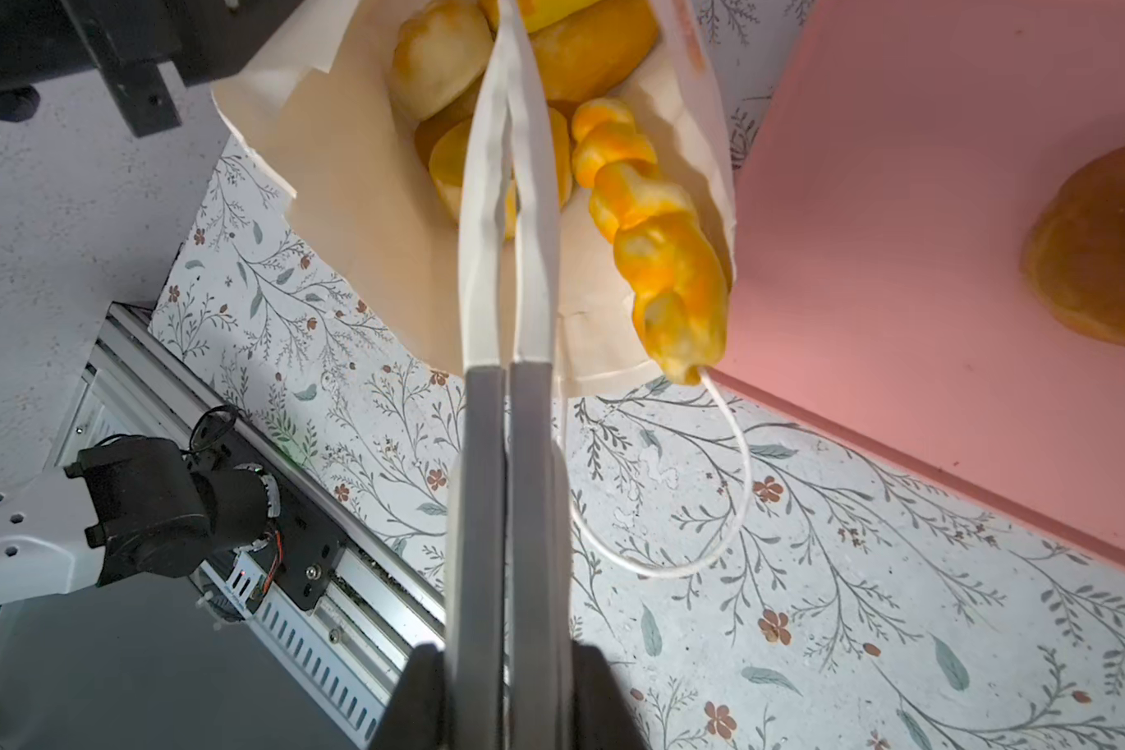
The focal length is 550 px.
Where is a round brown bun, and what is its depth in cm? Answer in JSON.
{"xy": [446, 39], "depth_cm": 24.3}
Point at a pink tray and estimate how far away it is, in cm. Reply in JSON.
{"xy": [971, 71], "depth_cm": 31.3}
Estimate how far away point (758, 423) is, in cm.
34.1
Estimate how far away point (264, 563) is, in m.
0.48
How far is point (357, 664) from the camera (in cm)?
43.6
